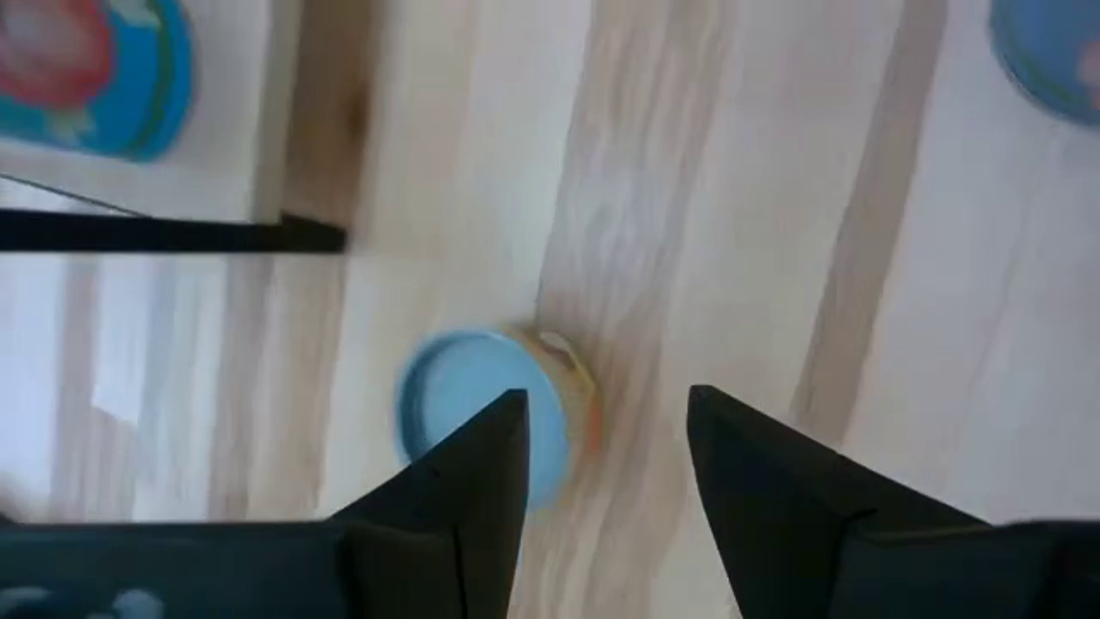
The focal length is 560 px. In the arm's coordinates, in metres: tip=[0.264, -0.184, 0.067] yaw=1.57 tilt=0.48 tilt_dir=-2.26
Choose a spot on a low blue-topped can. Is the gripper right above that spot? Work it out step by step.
Low blue-topped can: pixel (1044, 31)
Where the gripper would land: (677, 361)
Gap right in the image ≈ 0.089 m
Gap up in the image ≈ 0.084 m
Image right, in the arm's axes = (cos(yaw), sin(yaw)) = (cos(1.57), sin(1.57)) = (0.001, 1.000)
Image up, in the arm's axes = (-sin(yaw), cos(yaw)) = (-1.000, 0.001)
Move = gap right × image right + gap up × image up = 0.089 × (0.001, 1.000) + 0.084 × (-1.000, 0.001) = (-0.084, 0.089) m
New position = tip + move = (0.264, -0.184) + (-0.084, 0.089) = (0.180, -0.095) m
Length of the move = √((-0.084)² + 0.089²) = 0.122 m
Lined up (within 0.02 m)? 0.122 ≥ 0.02, so no
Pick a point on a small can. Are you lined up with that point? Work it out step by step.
Small can: pixel (471, 363)
Where the gripper would land: (677, 361)
Gap right in the image ≈ -0.059 m
Gap up in the image ≈ 0.000 m
Image right, in the arm's axes = (cos(yaw), sin(yaw)) = (cos(1.57), sin(1.57)) = (0.001, 1.000)
Image up, in the arm's axes = (-sin(yaw), cos(yaw)) = (-1.000, 0.001)
Move = gap right × image right + gap up × image up = -0.059 × (0.001, 1.000) + 0.000 × (-1.000, 0.001) = (0.000, -0.059) m
New position = tip + move = (0.264, -0.184) + (0.000, -0.059) = (0.264, -0.243) m
Length of the move = √(0.000² + (-0.059)²) = 0.059 m
Lined up (within 0.02 m)? 0.059 ≥ 0.02, so no
